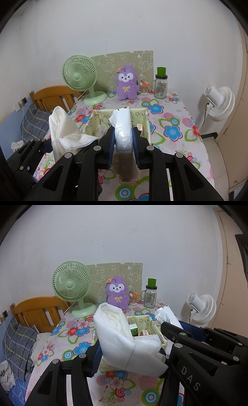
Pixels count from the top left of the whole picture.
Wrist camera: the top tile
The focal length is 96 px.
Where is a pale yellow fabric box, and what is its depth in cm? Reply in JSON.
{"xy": [147, 122], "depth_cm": 27.1}
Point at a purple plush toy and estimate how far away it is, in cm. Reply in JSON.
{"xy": [127, 83], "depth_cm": 55.8}
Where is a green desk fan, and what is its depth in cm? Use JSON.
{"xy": [80, 76], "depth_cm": 44.8}
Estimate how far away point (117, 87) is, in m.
0.589
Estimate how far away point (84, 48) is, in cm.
56.2
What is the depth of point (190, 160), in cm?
21.6
